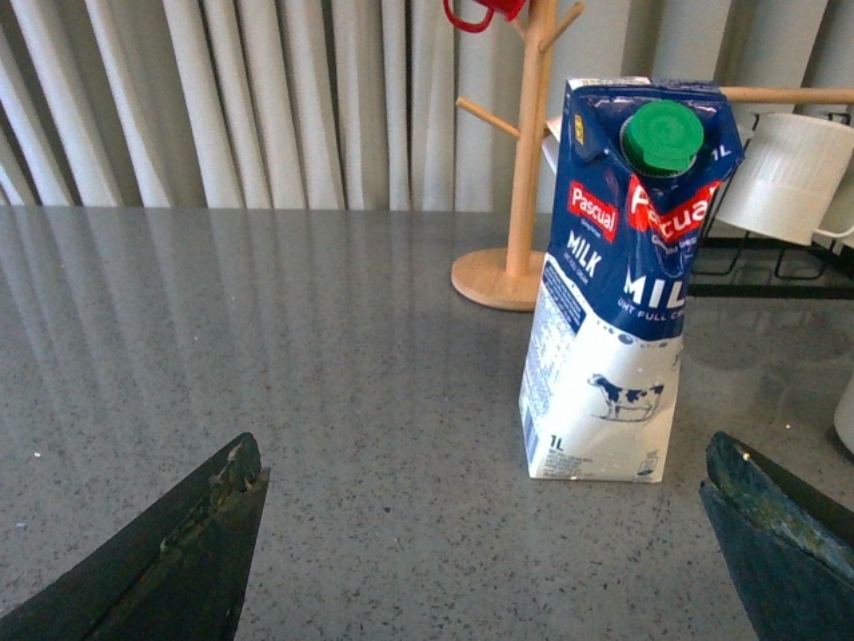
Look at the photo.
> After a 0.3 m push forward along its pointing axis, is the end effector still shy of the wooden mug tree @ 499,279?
yes
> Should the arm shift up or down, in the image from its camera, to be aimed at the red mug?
up
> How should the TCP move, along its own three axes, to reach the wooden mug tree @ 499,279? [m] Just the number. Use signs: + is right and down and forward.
(+0.061, +0.144, +0.385)
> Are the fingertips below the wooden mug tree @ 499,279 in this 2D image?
yes
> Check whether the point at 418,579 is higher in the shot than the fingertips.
no
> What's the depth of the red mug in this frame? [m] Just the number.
0.425
